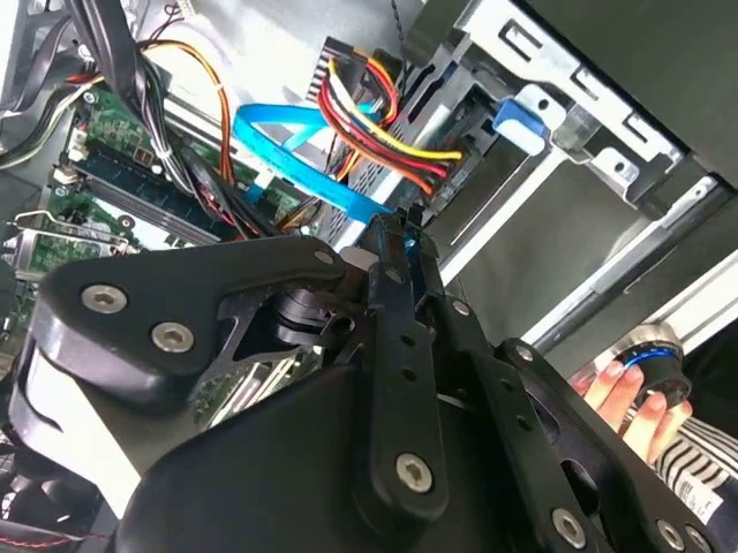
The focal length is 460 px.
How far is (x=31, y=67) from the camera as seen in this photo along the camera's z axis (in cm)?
19.5

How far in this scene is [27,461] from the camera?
30.6cm

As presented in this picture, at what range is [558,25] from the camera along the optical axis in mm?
112

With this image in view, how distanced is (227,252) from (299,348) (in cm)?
3.0

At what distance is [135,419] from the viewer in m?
0.065

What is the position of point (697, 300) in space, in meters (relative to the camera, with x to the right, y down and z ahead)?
(0.285, 0.022, 0.390)

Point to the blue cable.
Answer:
(298, 165)

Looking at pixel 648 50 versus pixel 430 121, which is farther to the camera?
pixel 430 121

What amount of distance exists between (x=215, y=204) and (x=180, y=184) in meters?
0.021

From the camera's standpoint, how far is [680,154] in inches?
5.43

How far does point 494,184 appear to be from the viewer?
0.160m

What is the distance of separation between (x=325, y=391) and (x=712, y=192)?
142 millimetres

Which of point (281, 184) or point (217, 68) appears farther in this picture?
point (281, 184)

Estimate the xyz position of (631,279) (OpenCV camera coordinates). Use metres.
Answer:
(0.093, 0.002, 0.159)

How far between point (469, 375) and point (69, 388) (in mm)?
72

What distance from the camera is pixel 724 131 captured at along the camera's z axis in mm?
129

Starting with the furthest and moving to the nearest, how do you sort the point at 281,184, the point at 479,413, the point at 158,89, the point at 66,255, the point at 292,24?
1. the point at 66,255
2. the point at 281,184
3. the point at 292,24
4. the point at 158,89
5. the point at 479,413

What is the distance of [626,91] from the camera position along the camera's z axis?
0.400 ft
